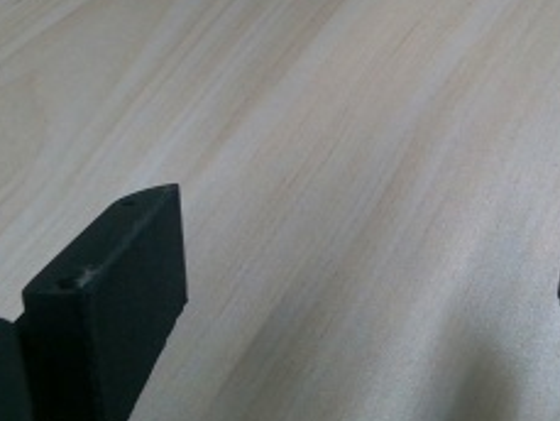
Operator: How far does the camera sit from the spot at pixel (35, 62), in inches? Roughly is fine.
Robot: About 6 inches
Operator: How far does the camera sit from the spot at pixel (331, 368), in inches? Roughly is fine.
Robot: About 5 inches
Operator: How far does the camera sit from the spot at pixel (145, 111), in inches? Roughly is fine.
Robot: About 6 inches
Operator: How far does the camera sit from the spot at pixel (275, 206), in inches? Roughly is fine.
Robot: About 5 inches
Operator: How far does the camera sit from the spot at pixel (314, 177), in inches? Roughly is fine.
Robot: About 6 inches
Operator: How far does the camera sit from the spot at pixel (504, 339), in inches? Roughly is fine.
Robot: About 5 inches
